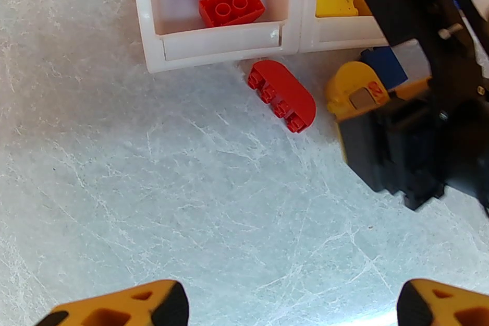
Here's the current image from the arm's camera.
Leave the leftmost of the two items and take the other. Which one gets taken, the blue brick at column 381, row 59 or the red lego at column 277, row 87? -> The blue brick
If someone blew on the blue brick at column 381, row 59 from the side facing the middle of the photo, which way would it drift in the image, left or right? -> Right
